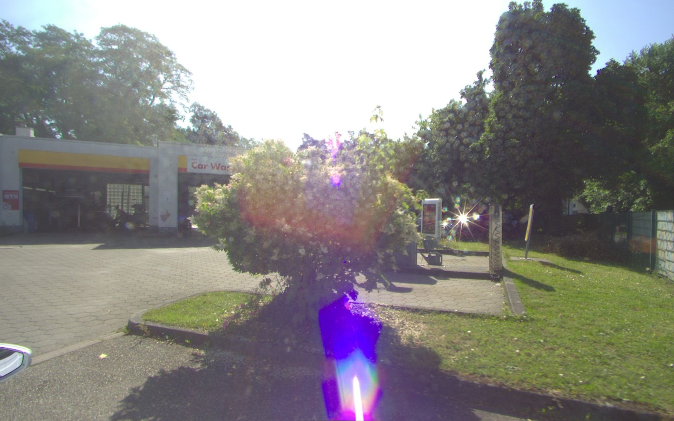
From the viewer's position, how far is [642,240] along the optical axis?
9.29 m

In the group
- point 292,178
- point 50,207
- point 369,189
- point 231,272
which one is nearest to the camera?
point 369,189

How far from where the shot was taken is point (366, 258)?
12.4 feet

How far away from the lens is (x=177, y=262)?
370 inches

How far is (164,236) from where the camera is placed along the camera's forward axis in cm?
1594

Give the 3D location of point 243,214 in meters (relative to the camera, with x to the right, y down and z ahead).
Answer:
(-1.02, -0.03, 3.73)

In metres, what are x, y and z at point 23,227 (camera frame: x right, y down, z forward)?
(-15.24, 0.48, 16.74)

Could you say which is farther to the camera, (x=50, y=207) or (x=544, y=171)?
(x=50, y=207)

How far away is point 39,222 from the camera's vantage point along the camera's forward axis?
17687mm

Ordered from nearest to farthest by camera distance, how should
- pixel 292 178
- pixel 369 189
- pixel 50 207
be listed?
pixel 369 189, pixel 292 178, pixel 50 207

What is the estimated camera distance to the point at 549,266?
8.63 meters

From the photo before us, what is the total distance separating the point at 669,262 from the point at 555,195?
8655 mm

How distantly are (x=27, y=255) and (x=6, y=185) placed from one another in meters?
9.52

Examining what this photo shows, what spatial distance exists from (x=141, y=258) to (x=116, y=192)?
63.3 feet

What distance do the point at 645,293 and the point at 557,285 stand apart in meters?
1.36

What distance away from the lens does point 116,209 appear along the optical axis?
2541cm

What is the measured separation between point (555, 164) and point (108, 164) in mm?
21808

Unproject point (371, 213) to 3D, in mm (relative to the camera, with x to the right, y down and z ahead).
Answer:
(360, -33, 3624)

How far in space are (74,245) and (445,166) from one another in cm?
1726

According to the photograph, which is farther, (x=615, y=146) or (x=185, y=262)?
(x=615, y=146)

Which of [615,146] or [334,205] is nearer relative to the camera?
[334,205]

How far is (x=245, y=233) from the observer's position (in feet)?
12.3

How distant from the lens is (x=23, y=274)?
25.0 feet
